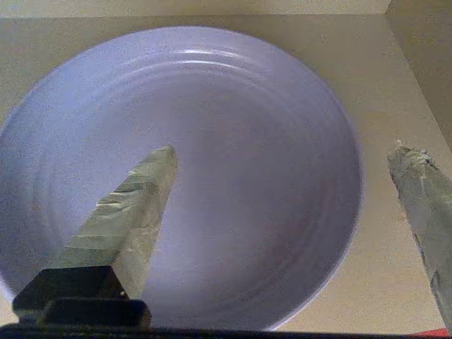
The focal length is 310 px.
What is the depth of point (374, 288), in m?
0.172
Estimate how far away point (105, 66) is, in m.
0.217
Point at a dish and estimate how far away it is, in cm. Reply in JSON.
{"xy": [221, 155], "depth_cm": 21.1}
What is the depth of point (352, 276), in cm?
17.5
